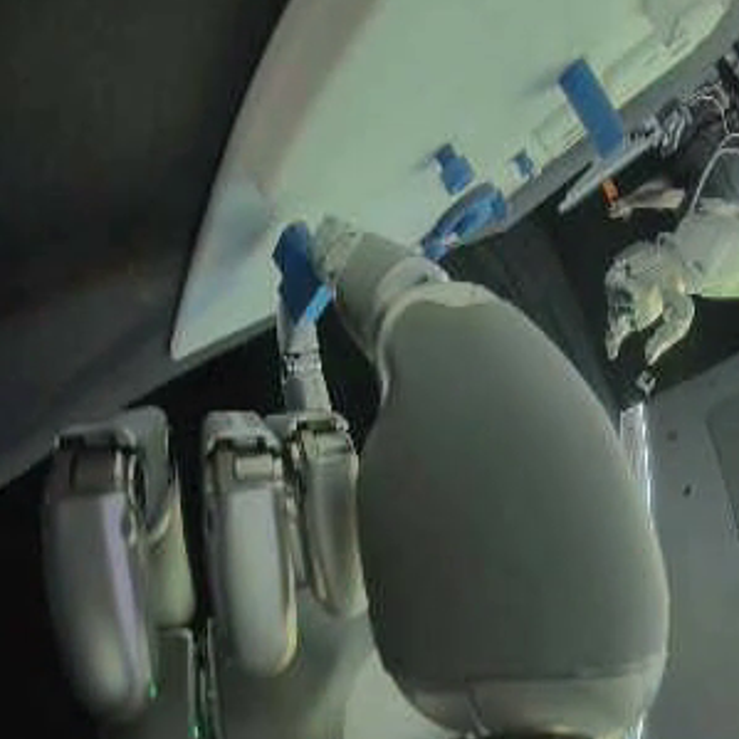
Along the camera's viewing axis, the spot at column 668, row 446 is 1.7 metres out.
Behind the spot at column 525, row 102, at a greater camera distance, sits the spot at column 668, row 376, by 2.0 metres.
distance from the spot at column 633, row 369 to the spot at column 290, row 85 is roughly 3.1 metres
